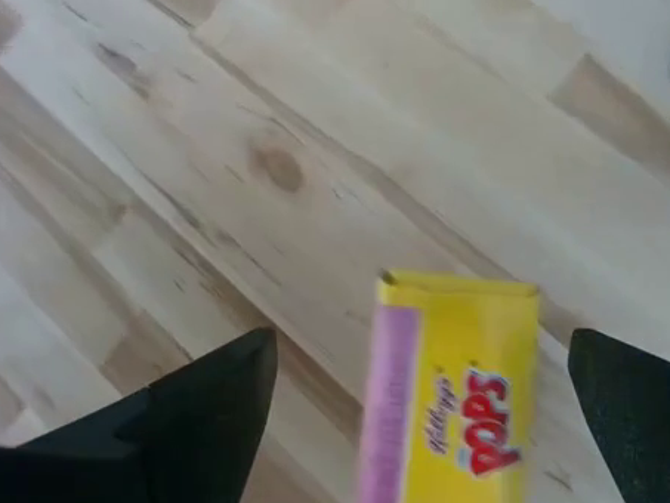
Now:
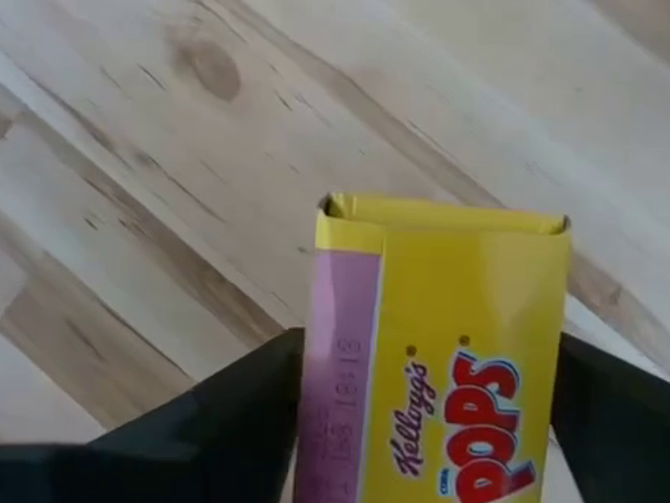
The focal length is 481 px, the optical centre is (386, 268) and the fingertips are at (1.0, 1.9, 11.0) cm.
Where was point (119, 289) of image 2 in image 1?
[197, 339]
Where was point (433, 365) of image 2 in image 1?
[454, 379]
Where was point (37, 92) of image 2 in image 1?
[147, 186]
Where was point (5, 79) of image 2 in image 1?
[124, 176]
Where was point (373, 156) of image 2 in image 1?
[405, 236]
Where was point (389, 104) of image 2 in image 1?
[419, 196]
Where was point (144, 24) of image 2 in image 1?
[229, 135]
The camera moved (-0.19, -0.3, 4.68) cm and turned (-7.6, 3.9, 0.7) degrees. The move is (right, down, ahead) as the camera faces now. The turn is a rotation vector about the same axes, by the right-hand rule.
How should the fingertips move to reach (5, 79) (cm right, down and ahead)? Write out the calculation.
Match in image 1: (124, 176)
Lens distortion: small
Without the rotation = (124, 176) rotated by (7.6, -3.9, -0.7) degrees = (68, 106)
Shift in x = 68 - 5 = 63 px
Pixels from centre = 68 - 386 = -318 px
Depth = (focal length × move right - pixels from centre × move ahead) / shift = (481 × (-0.19) - (-318) × 4.68) / 63 = (-91.39 - (-1488.24)) / 63 = 1396.85 / 63 = 22.2 cm
Right of the camera ≈ -17.9 cm
Down from the camera ≈ -8.9 cm
Offset = (right, down, depth) - fingertips = (-17.9, -8.9, 22.2) - (1.0, 1.9, 11.0) = (-18.9, -10.8, 11.2) cm
Would closing now pinch that exact spot? no
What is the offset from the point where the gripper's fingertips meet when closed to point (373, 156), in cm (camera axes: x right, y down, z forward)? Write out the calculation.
Match in image 1: (405, 236)
Lens distortion: small
Without the rotation = (405, 236) rotated by (7.6, -3.9, -0.7) degrees = (371, 171)
Shift in y = 171 - 156 = 15 px
Pixels from centre = 171 - 268 = -97 px
Depth = (focal length × move down - pixels from centre × move ahead) / shift = (481 × (-0.3) - (-97) × 4.68) / 15 = (-144.3 - (-453.96)) / 15 = 309.66 / 15 = 20.6 cm
Right of the camera = (x - centre x) × depth / focal length = (373 - 386) × 20.6 / 481 = -0.6 cm
Down from the camera = (y - centre y) × depth / focal length = (156 - 268) × 20.6 / 481 = -4.8 cm
Offset = (right, down, depth) - fingertips = (-0.6, -4.8, 20.6) - (1.0, 1.9, 11.0) = (-1.6, -6.7, 9.6) cm
Would closing now pinch that exact spot? no
